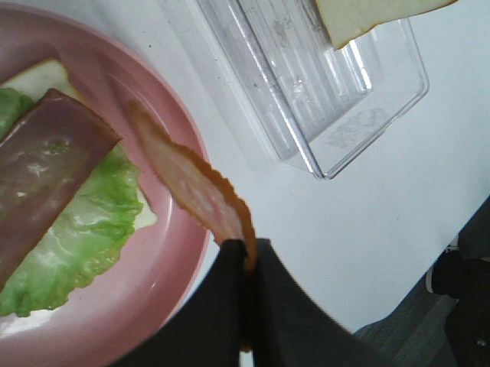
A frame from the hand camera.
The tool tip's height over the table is 0.146 m.
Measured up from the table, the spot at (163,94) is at 0.027 m.
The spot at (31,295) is 0.030 m above the table.
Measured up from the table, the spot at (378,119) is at 0.038 m.
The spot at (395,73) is 0.019 m above the table.
